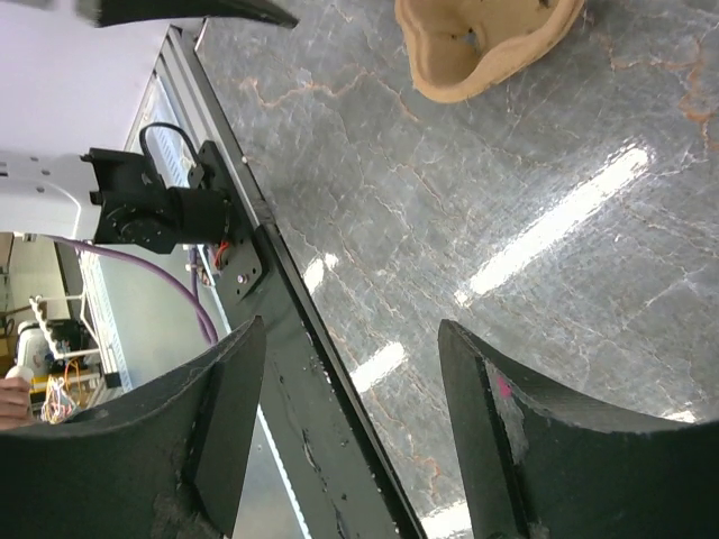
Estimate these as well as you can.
Please determine how far apart the point at x=226, y=447 and the point at x=592, y=139 are. Measure in cm.
Answer:
24.4 centimetres.
hey which is further back, the point at x=445, y=417 or the point at x=549, y=431
Answer:
The point at x=445, y=417.
Depth ordering question: the point at x=32, y=38 in front of the point at x=226, y=447 relative to the camera?
Answer:
No.
Verify: the point at x=192, y=203 has smaller depth from the camera than the point at x=217, y=427.
Answer:
No.
